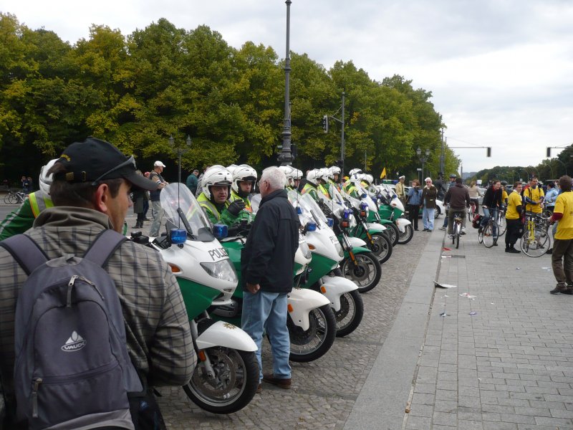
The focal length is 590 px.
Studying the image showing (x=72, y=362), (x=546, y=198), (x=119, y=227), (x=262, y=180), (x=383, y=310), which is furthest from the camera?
(x=546, y=198)

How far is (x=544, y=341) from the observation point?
20.7 ft

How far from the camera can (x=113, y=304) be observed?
1603 mm

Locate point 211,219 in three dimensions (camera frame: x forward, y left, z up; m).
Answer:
(5.85, 0.75, -0.05)

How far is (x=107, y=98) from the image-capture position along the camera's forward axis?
1617 inches

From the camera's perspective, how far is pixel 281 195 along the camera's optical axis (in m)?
4.72

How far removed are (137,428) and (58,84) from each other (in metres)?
40.9

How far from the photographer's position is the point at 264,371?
5.34 meters

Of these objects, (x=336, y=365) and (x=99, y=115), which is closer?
(x=336, y=365)

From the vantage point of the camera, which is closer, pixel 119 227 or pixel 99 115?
pixel 119 227

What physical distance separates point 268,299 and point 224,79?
40298 mm

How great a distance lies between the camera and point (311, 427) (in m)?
4.12

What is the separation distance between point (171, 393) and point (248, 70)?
43.5 m

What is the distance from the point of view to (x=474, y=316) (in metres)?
7.49

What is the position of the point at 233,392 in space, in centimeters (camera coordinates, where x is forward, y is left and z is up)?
(416, 38, -126)

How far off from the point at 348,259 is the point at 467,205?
34.0 ft

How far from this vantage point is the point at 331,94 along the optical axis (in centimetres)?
5153

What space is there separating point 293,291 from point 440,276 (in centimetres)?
616

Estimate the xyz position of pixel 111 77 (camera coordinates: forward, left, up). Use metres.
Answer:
(41.72, 12.48, 9.78)

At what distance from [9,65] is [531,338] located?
1539 inches

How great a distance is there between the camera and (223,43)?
4438cm

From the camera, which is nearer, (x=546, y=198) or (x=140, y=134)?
(x=546, y=198)

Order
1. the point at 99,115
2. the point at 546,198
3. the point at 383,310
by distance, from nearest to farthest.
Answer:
the point at 383,310
the point at 546,198
the point at 99,115
